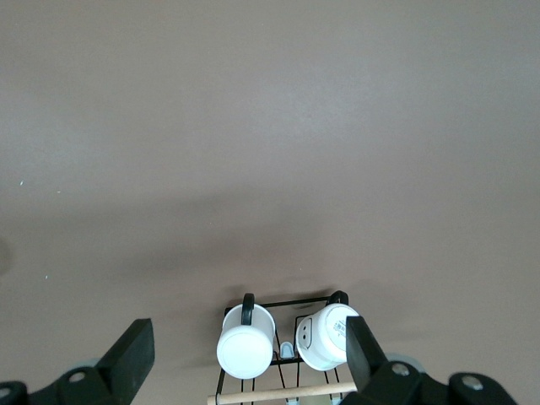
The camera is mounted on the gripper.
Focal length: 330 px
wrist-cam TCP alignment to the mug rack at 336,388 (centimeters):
right 12, down 28
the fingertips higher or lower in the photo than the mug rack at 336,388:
higher
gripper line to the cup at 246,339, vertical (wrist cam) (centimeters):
down 19
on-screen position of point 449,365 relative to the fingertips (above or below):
below
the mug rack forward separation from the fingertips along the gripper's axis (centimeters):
32
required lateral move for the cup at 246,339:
left
